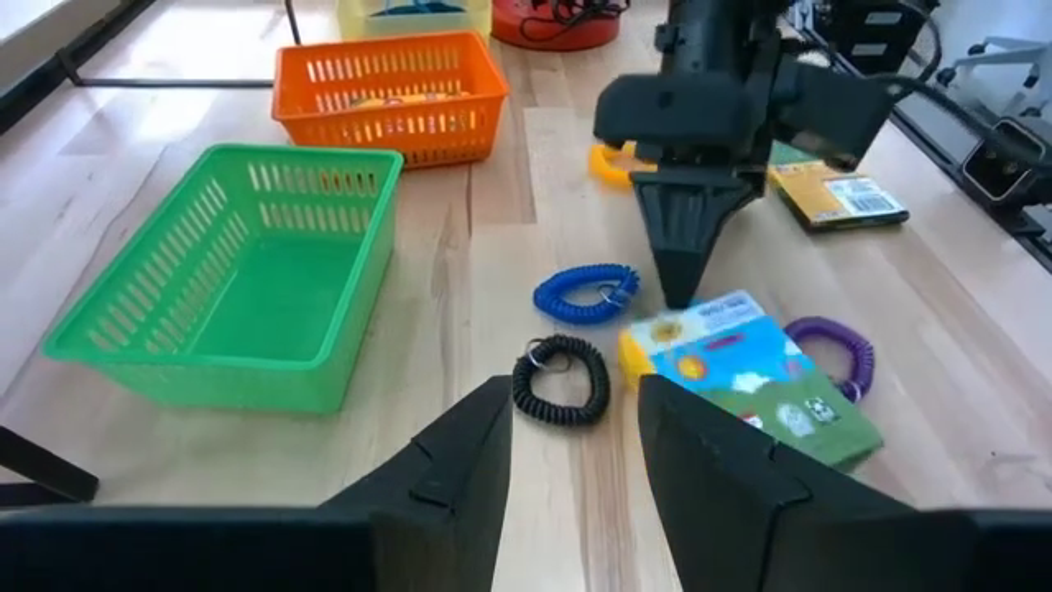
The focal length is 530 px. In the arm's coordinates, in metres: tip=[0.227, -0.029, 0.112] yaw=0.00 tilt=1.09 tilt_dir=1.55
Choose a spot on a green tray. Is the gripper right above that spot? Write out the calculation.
Green tray: at (217, 319)
Spot straight below the gripper: (549, 579)
Error right in the image ≈ -0.176 m
Error up in the image ≈ 0.126 m
Image right, in the arm's axes = (cos(yaw), sin(yaw)) = (cos(0.00), sin(0.00)) = (1.000, 0.000)
Image up, in the arm's axes = (-sin(yaw), cos(yaw)) = (0.000, 1.000)
Move = error right × image right + error up × image up = -0.176 × (1.000, 0.000) + 0.126 × (0.000, 1.000) = (-0.176, 0.126) m
Target = tip + move = (0.227, -0.029) + (-0.176, 0.126) = (0.051, 0.097) m
Length of the move = √((-0.176)² + 0.126²) = 0.216 m
Lined up (within 0.02 m)? 0.216 ≥ 0.02, so no
